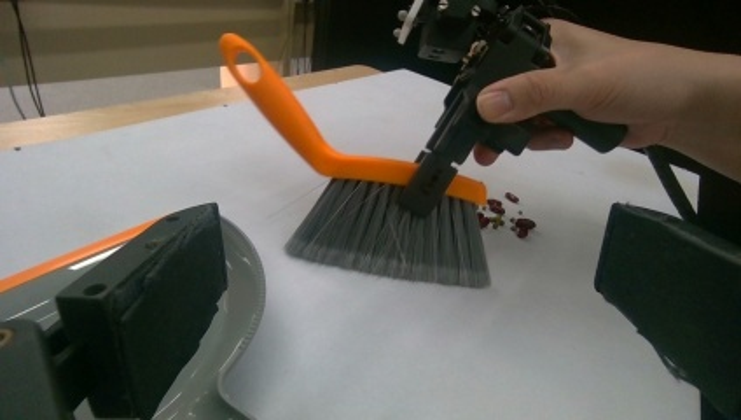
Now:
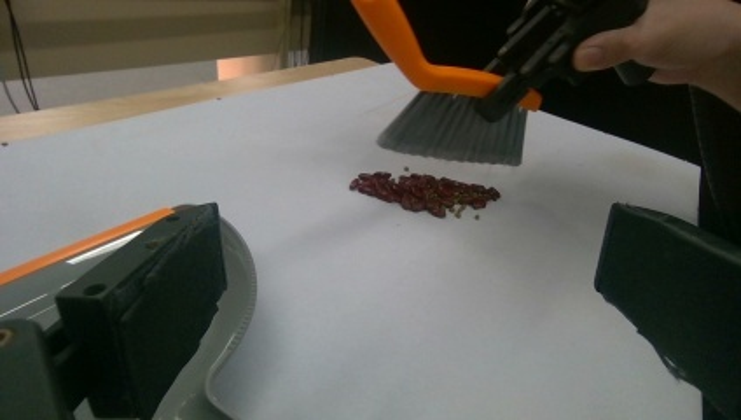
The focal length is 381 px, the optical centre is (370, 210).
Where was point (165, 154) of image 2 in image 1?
[173, 159]
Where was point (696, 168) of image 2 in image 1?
[695, 177]
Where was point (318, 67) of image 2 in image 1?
[322, 74]
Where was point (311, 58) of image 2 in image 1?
[314, 66]
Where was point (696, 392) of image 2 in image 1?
[695, 392]
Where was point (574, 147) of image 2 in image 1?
[574, 155]
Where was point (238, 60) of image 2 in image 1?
[241, 67]
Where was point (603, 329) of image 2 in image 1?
[604, 333]
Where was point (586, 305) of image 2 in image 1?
[587, 309]
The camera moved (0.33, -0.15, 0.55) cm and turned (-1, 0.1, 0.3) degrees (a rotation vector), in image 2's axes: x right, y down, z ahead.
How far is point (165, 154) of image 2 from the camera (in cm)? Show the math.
In image 1: (173, 159)
Lens distortion: small
With the camera's turn undone = (173, 159) rotated by (1, -0.1, -0.3) degrees = (171, 153)
Shift in x = 171 - 165 = 6 px, too small to triangulate
Depth ≈ 33.4 cm
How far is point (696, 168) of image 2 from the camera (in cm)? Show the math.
In image 1: (695, 177)
Lens distortion: small
With the camera's turn undone = (695, 177) rotated by (1, -0.1, -0.3) degrees = (694, 169)
Shift in x = 694 - 696 = -2 px, too small to triangulate
Depth ≈ 51.2 cm
